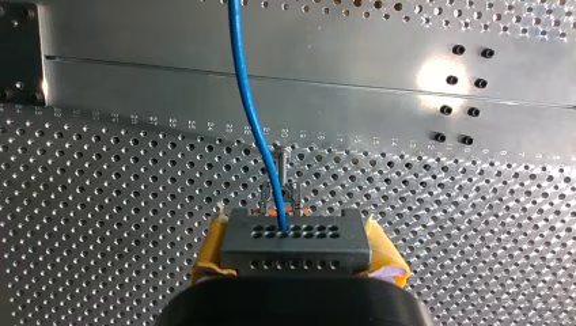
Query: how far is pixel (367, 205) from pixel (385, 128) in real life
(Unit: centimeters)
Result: 9.1cm
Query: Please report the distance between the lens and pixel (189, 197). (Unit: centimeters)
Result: 46.5cm
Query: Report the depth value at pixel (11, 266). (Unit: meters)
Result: 0.485m
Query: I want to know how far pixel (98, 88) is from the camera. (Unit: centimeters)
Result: 42.4cm
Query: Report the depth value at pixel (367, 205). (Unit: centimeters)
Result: 46.7cm
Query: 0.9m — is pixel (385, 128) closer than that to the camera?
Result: yes
